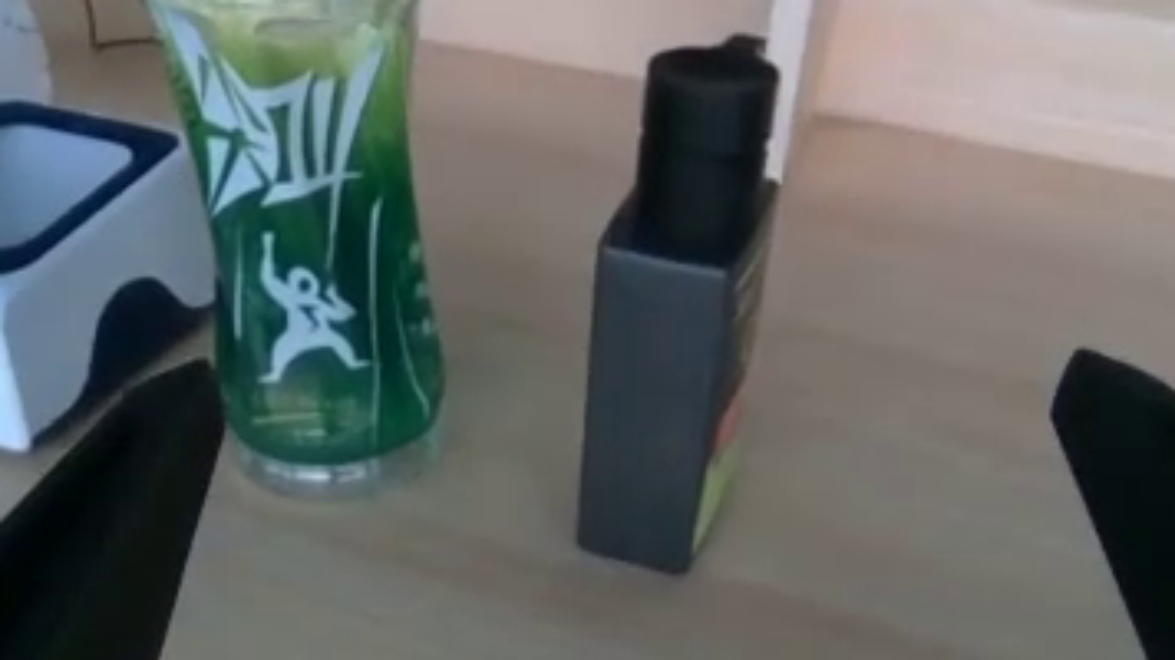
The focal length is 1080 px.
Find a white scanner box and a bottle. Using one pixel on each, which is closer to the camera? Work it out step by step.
White scanner box: at (1, 272), depth ≈ 32.3 cm
Bottle: at (684, 242), depth ≈ 26.7 cm
Comparison: 26.7 < 32.3
Closer: bottle
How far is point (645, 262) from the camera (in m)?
0.264
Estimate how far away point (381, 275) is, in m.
0.296
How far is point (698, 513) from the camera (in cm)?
30.1
